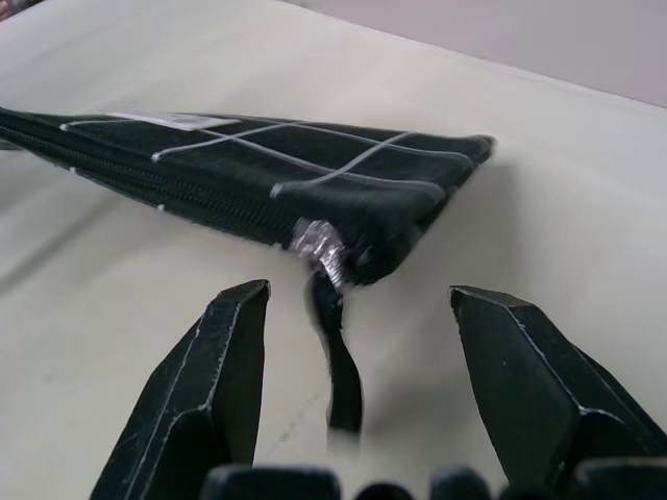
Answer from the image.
Work out how far point 529,184 is from the camera's viewpoint. Use a full sentence.
The distance from the camera to point 529,184 is 0.190 m.
Which is nearer to the camera, would you say: point 254,194 or point 120,174? Use a full sentence.
Between point 254,194 and point 120,174, the one closer to the camera is point 254,194.
Point 100,279 — depth? Use a full sentence.
Point 100,279 lies at roughly 0.209 m from the camera.
Where along the depth axis is point 188,413, counting from the camera? Use a full sentence.
From where the picture was taken, point 188,413 is about 0.058 m away.
What distance is point 246,319 from the camera at? Use a full sentence.
As far as I can tell, point 246,319 is 0.079 m from the camera.
What's the distance between point 120,174 and point 254,194? Use a full sentence.
The distance separating point 120,174 and point 254,194 is roughly 0.058 m.
In this photo, does point 458,302 lie less than 0.2 m from the point the shot was taken from? Return a boolean.
true
What's the length of the vector from point 100,279 to point 188,413? Use a full sentence.
The distance from point 100,279 to point 188,413 is 0.180 m.
